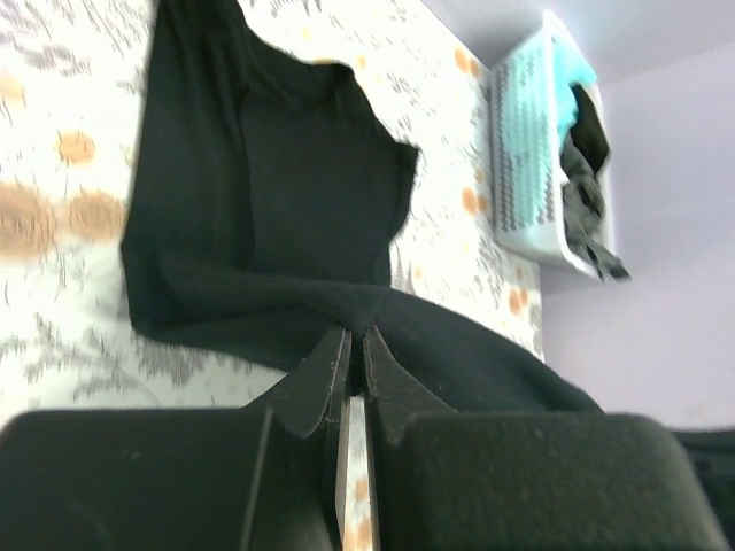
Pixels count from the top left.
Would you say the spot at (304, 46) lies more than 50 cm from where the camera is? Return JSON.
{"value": false}
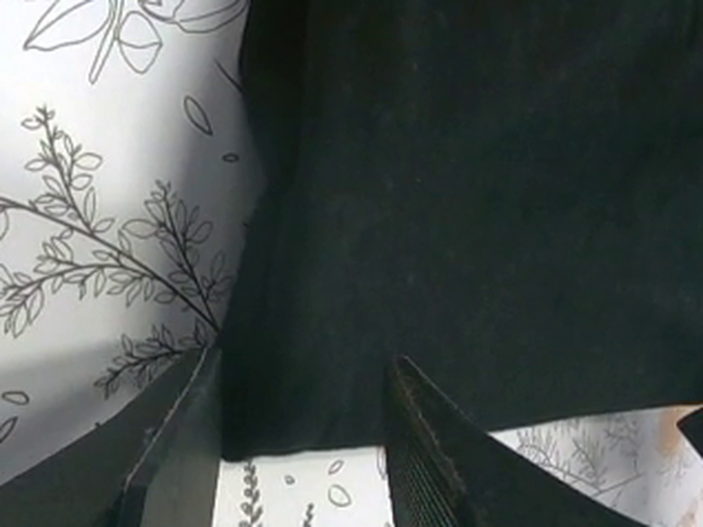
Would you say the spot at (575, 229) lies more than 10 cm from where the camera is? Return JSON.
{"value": true}
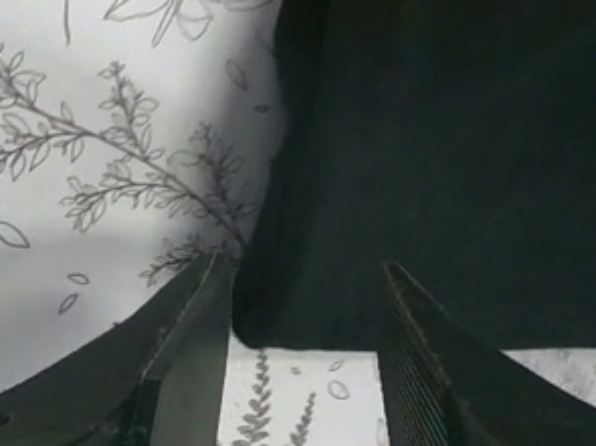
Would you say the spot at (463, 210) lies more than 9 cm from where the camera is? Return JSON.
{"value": true}
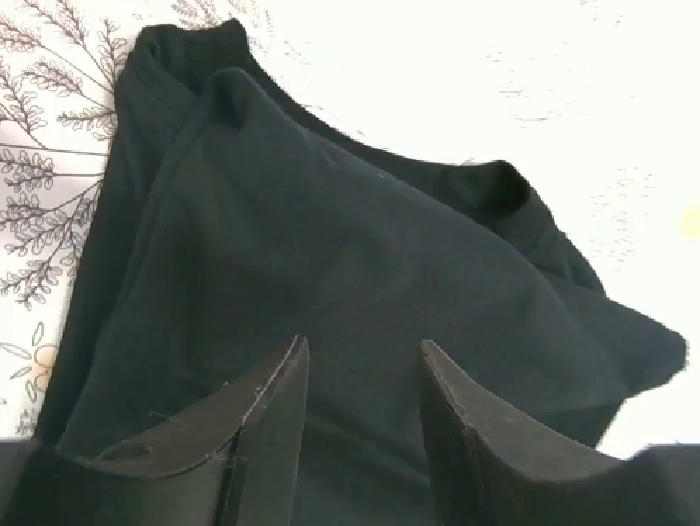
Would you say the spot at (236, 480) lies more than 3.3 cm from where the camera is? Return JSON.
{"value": true}
